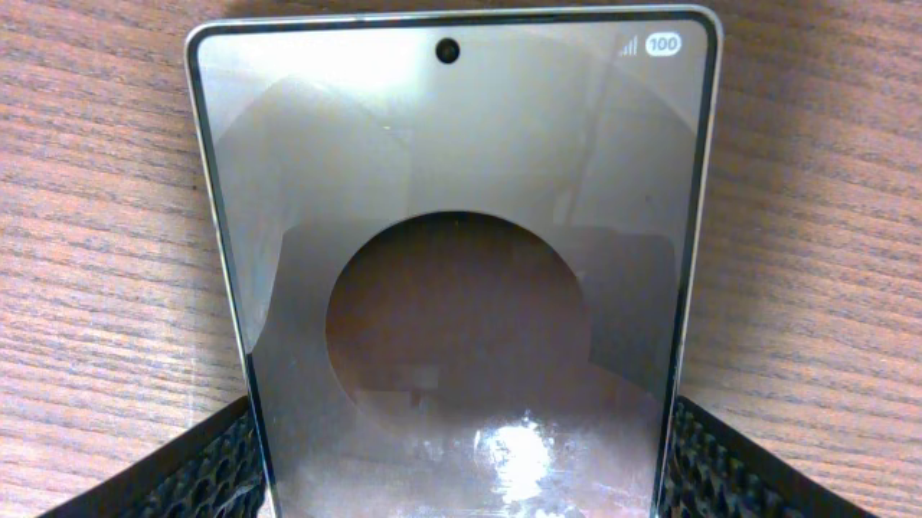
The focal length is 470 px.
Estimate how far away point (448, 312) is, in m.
0.087
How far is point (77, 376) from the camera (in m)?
0.094
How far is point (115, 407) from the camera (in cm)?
9.6
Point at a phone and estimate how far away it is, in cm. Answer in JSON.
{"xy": [455, 151], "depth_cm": 7.8}
